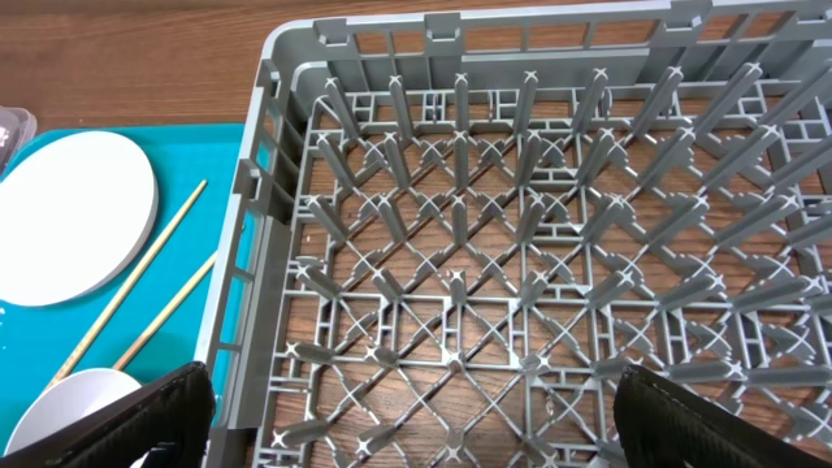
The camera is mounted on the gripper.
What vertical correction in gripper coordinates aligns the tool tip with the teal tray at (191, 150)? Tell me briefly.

The gripper should go 0.035 m down.

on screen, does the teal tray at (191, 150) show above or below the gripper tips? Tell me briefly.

The teal tray at (191, 150) appears above the gripper tips in the shot.

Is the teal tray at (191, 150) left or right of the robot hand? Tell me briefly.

left

